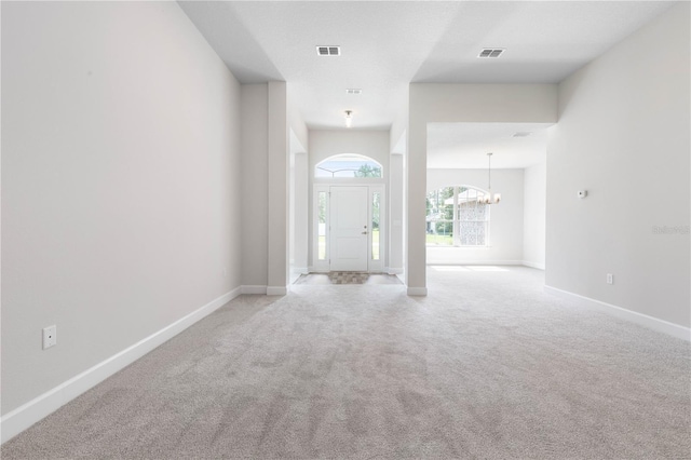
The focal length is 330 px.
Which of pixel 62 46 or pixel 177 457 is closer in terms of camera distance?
pixel 177 457

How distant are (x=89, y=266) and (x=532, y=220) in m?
9.99

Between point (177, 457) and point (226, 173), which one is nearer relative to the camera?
point (177, 457)

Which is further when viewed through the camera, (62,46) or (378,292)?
(378,292)

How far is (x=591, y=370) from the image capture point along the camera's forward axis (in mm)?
2332

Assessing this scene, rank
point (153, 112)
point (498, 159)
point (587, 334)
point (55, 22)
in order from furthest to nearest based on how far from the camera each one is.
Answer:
point (498, 159) > point (587, 334) > point (153, 112) > point (55, 22)

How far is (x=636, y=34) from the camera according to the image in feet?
11.5

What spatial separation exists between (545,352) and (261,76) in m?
4.66

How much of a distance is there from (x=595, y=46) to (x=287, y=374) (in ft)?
15.8

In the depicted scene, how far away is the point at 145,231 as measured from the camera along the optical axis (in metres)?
2.58

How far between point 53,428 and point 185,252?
177 cm

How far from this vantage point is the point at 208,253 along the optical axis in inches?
149

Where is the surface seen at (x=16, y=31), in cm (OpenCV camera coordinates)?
(-159, -96, 159)

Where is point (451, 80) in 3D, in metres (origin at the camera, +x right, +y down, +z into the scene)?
(1.54, -2.17, 4.78)

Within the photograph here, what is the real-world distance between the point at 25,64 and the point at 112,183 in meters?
0.77

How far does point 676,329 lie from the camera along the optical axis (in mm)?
3084

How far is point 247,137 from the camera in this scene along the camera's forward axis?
16.1 feet

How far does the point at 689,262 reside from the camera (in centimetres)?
301

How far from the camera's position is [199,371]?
2.27 meters

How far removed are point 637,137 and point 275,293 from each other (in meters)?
4.74

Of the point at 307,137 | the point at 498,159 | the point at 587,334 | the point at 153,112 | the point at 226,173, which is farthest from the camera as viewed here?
the point at 498,159

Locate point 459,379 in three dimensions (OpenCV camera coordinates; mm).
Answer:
(750, 984, 2170)

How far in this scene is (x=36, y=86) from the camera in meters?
1.68
